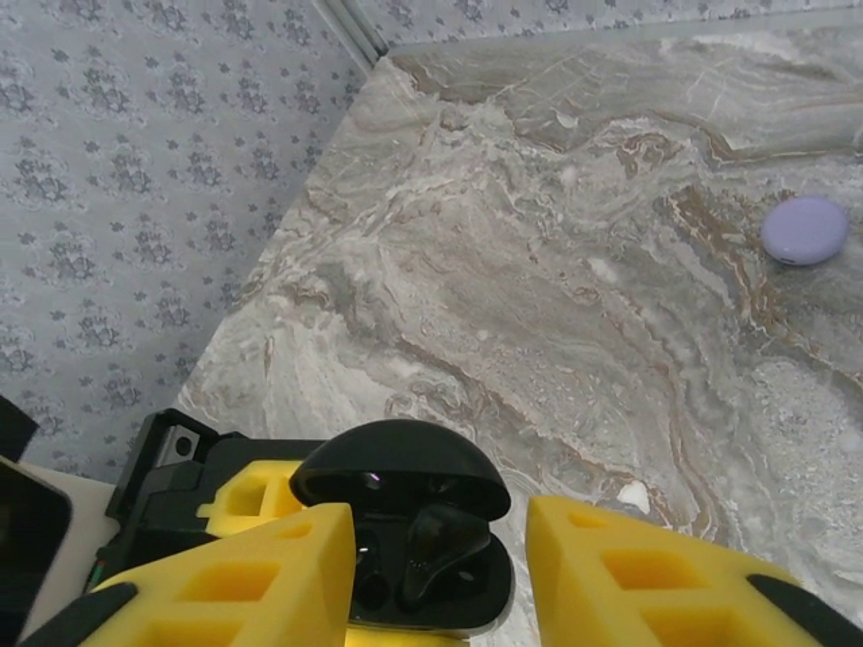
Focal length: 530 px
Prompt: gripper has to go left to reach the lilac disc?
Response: No

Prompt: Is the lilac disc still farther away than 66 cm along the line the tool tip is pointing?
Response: No

